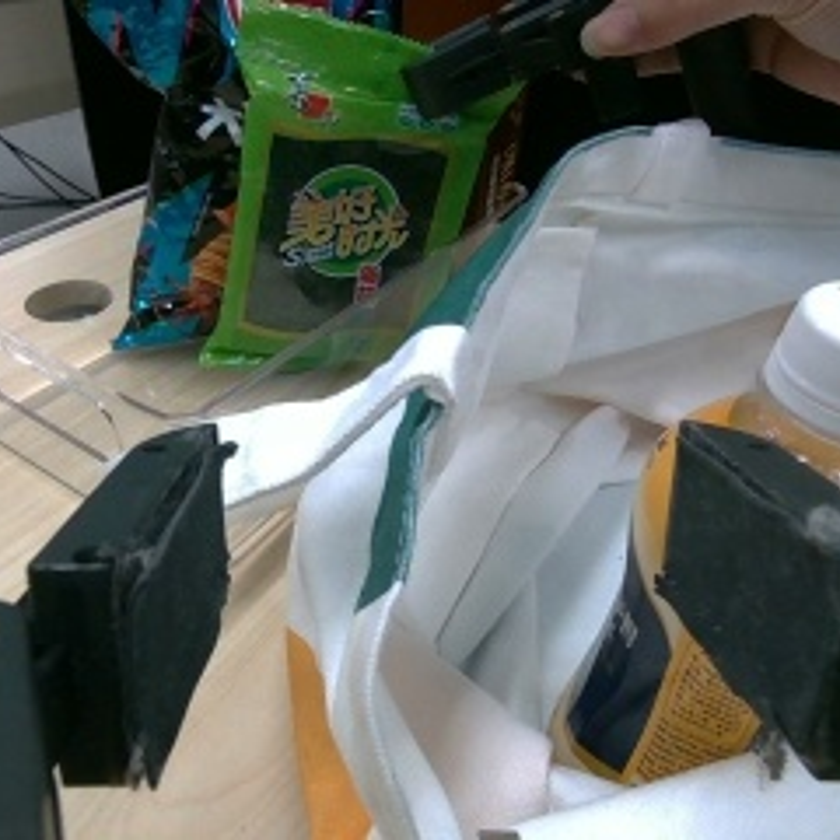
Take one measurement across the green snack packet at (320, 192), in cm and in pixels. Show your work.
True size ≈ 10.2 cm
Edges: (241, 183), (467, 209)
Size in the image = √((467 - 241)² + (209 - 183)²) = 227 px
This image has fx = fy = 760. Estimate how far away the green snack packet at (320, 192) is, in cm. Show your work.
Depth = focal length × true size / size in the image = 760 × 10.2 / 227 = 34.1 cm
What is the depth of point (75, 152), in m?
1.89
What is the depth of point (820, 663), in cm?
7.2
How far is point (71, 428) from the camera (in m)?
0.35
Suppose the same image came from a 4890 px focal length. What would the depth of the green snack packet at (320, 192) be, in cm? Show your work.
Depth = focal length × true size / size in the image = 4890 × 10.2 / 227 = 219.7 cm
